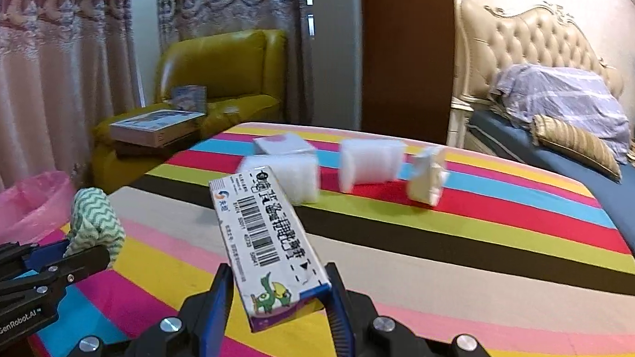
**Question:** Distance from the long white carton @ column 267, row 241 to the bed @ column 516, row 139? Give it in m. Round it.
**Answer:** 1.53 m.

**Question:** Before I do anything, I need to know how wide the long white carton @ column 267, row 241 is. Give it in m. Round it.
**Answer:** 0.03 m.

**Question:** depth check: the bed @ column 516, row 139 vs the long white carton @ column 267, row 241, which is farther
**Answer:** The bed.

